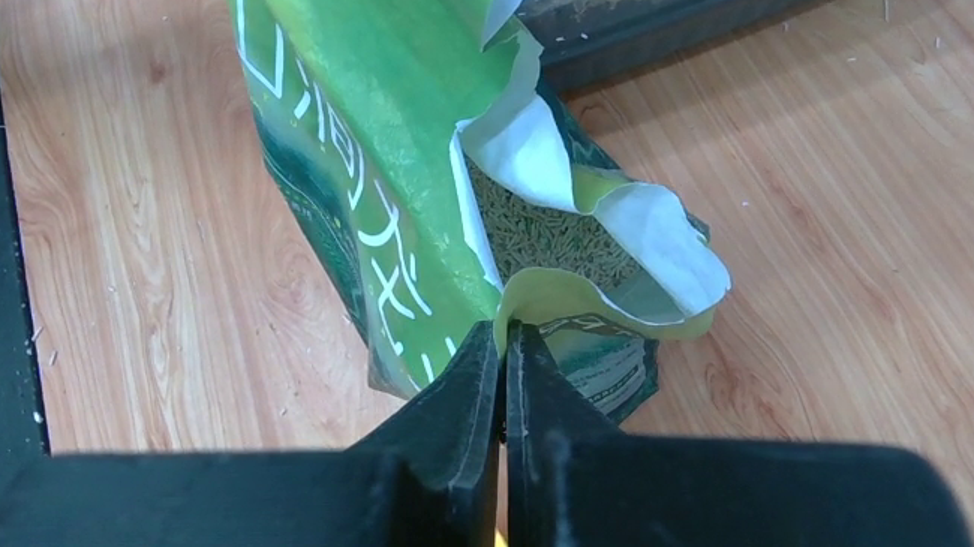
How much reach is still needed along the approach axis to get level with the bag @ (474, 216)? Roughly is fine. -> 2 centimetres forward.
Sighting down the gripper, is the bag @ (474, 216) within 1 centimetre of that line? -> No
